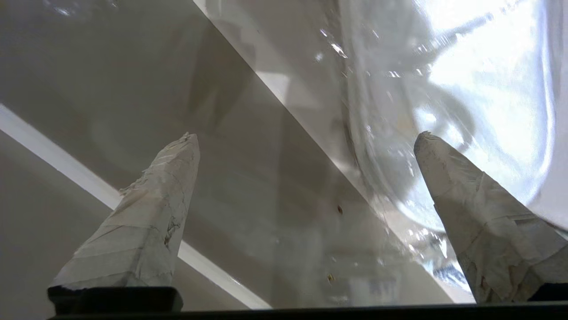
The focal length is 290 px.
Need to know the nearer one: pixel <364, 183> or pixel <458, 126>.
Pixel <458, 126>, it seems.
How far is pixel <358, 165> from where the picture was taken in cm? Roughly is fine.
24 centimeters from the camera.
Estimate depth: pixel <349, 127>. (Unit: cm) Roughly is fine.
The depth is 23 centimeters.
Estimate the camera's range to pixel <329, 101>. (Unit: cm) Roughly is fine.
Around 22 centimeters.
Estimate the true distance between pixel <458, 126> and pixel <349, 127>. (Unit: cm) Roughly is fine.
My estimate is 8 centimeters.
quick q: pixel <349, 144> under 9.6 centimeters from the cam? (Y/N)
N
